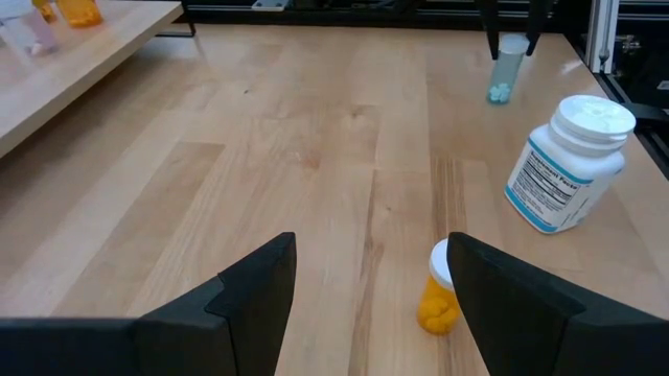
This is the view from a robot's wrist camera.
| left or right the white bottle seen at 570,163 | right |
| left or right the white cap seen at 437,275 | right |
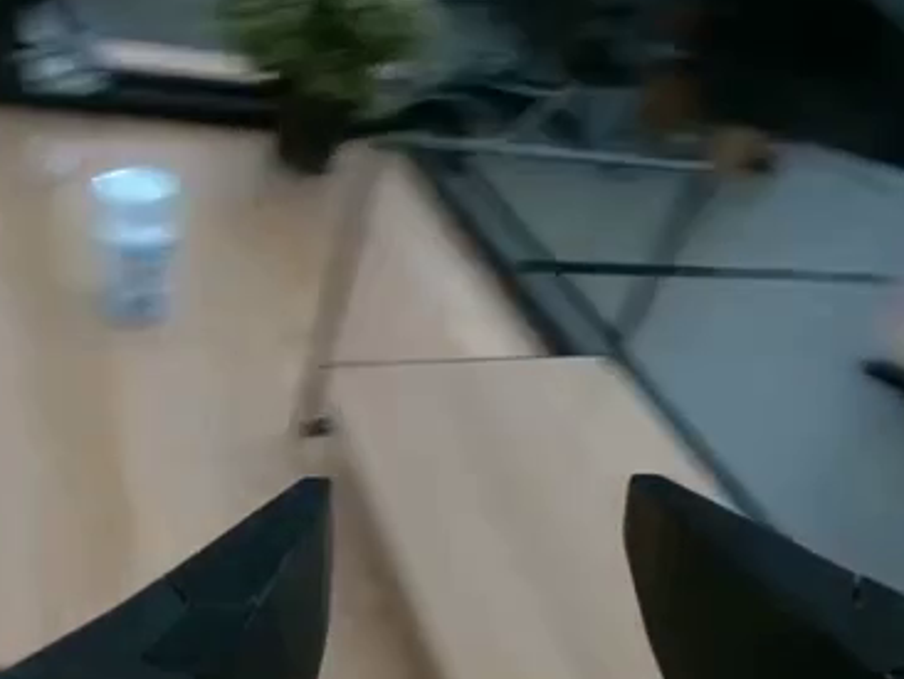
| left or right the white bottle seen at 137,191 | left |
